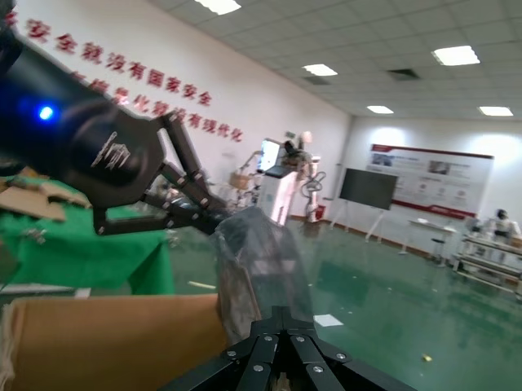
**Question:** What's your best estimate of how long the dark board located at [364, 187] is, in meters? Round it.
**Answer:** 1.18m

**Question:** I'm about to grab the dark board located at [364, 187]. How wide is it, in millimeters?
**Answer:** 751mm

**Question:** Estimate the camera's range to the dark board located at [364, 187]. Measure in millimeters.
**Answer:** 7321mm

